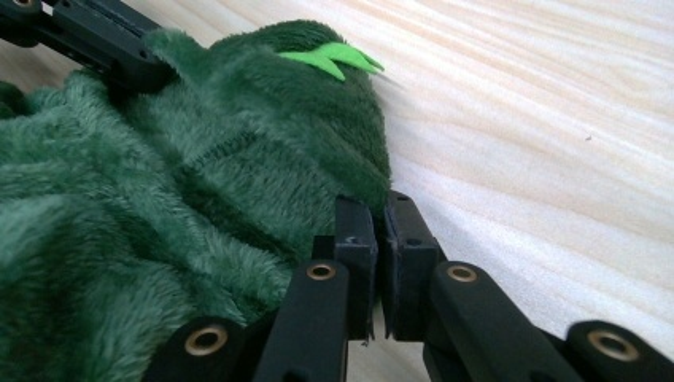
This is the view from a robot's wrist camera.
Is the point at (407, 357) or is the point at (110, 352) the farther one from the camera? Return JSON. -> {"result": "point at (407, 357)"}
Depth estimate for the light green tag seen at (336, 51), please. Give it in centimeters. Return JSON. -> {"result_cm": 10.6}
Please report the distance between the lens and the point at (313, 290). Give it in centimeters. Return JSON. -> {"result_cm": 6.2}
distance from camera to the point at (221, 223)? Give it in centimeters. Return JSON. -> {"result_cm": 9.8}
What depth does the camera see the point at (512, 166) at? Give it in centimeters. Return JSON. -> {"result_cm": 12.6}
